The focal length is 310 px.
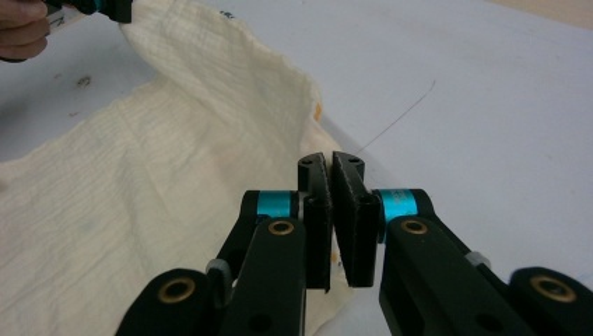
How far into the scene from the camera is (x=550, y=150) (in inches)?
7.09

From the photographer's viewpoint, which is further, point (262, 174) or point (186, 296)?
point (262, 174)

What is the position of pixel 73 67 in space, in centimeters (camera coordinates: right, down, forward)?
(-27.1, -12.1, 36.7)

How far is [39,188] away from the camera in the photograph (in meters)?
0.257

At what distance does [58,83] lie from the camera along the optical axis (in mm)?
353

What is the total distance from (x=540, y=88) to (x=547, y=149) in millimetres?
52

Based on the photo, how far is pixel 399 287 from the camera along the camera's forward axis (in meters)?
0.065

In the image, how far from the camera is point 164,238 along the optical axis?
20.1 centimetres

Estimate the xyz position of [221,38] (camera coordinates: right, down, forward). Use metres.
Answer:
(-0.053, -0.092, 0.216)

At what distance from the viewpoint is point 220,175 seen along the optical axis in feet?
0.729

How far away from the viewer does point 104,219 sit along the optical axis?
22.3 cm

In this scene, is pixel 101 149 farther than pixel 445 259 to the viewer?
Yes

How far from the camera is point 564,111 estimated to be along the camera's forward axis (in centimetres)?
19.3

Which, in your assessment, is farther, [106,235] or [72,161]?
[72,161]

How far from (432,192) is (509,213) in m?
0.040

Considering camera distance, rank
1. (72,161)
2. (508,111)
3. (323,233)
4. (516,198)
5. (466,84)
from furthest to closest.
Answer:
(72,161), (466,84), (508,111), (516,198), (323,233)

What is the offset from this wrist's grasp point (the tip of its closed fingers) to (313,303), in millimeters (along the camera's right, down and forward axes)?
(1, 65, 48)

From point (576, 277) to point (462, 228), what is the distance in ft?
0.166

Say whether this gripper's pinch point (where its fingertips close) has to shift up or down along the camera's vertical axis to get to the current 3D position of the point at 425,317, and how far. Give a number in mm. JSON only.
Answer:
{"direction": "down", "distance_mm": 19}

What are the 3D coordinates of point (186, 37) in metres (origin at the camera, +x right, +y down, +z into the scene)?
(-0.085, -0.101, 0.235)

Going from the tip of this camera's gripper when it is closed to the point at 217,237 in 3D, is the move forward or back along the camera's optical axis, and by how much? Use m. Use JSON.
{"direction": "forward", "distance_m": 0.081}

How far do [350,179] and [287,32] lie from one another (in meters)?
0.264

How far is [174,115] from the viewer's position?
27.3 centimetres

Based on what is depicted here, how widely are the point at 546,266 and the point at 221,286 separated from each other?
0.538 feet

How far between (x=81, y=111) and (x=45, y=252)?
156 mm

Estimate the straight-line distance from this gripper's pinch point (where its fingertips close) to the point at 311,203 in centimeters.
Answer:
3.4

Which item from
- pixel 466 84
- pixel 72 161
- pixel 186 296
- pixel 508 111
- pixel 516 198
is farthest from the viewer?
pixel 72 161
